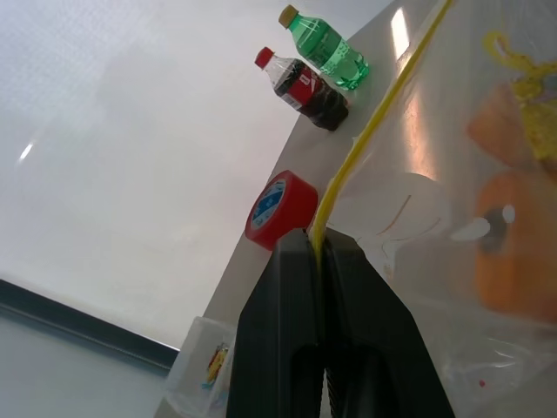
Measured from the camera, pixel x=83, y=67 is 71 cm away.
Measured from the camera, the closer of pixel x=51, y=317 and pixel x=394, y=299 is pixel x=394, y=299.
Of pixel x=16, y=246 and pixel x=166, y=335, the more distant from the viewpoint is pixel x=166, y=335.
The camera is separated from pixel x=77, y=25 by 71 cm.
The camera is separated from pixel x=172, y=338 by 81 cm.
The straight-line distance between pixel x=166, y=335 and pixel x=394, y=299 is 84 cm.
